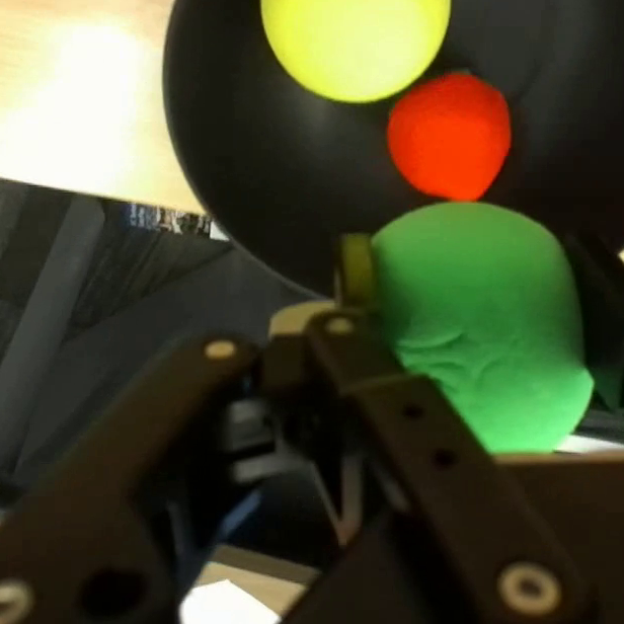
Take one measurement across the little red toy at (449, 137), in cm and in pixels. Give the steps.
Actual size: about 4.5 cm
Edge pixels: (387, 137), (511, 137)
Apparent size = 511 - 387 = 124 px
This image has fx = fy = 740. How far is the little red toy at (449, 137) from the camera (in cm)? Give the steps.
Depth = focal length * actual size / apparent size = 740 * 4.5 / 124 = 26.9 cm
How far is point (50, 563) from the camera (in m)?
0.079
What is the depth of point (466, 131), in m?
0.260
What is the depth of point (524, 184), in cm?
30.2
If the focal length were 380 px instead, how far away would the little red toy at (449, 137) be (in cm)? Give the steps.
Depth = focal length * actual size / apparent size = 380 * 4.5 / 124 = 13.8 cm
